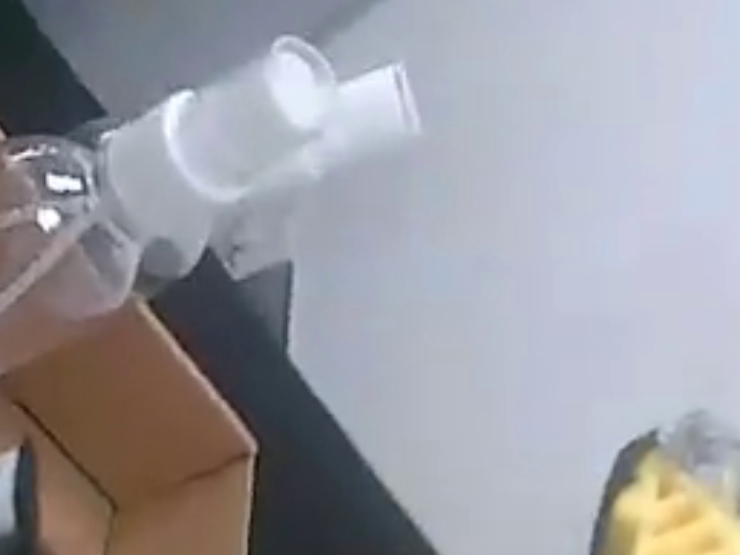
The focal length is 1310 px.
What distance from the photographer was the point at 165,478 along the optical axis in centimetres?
37.5

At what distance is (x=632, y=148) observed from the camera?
1.186 meters

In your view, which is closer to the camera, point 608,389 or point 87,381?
point 87,381

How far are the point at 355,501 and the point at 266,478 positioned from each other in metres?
0.080

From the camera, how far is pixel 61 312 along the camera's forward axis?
0.258m

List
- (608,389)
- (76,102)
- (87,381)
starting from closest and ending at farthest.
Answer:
1. (87,381)
2. (76,102)
3. (608,389)

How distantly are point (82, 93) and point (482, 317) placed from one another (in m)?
0.734

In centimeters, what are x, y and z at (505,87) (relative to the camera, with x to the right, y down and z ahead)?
(13.1, -18.6, 131.8)

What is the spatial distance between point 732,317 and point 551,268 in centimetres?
17.7

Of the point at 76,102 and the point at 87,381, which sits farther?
the point at 76,102

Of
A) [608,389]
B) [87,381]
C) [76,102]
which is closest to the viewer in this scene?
[87,381]

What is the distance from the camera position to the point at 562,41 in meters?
1.309

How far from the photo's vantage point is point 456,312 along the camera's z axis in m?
1.204

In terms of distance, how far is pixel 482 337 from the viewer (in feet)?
3.834

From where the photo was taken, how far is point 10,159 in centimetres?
25.4

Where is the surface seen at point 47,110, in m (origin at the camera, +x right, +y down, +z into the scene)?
(-0.114, -0.060, 0.455)

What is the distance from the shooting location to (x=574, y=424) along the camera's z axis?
1.067 metres

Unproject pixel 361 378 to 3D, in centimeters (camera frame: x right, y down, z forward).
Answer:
(-0.8, 9.4, 122.4)

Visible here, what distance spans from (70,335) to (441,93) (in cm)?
112.8

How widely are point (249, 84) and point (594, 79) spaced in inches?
41.97

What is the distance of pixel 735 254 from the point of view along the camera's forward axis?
1067mm

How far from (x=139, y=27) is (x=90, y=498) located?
1.358 feet
